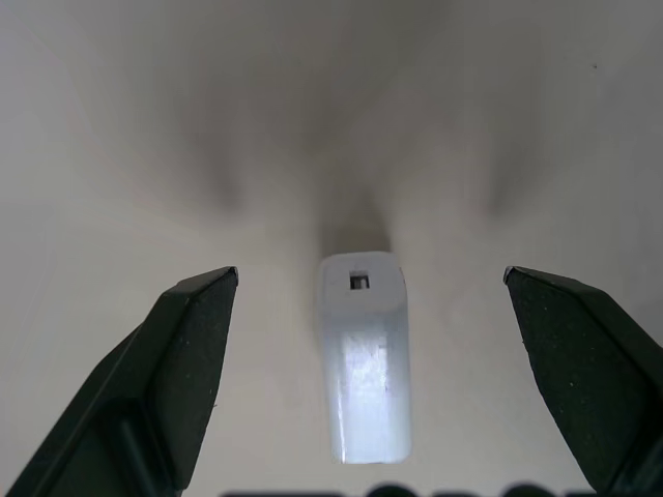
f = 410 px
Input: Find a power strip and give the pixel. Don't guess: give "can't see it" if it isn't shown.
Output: can't see it
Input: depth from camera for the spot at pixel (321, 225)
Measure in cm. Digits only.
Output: 12.4
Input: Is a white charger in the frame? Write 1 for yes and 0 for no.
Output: 1
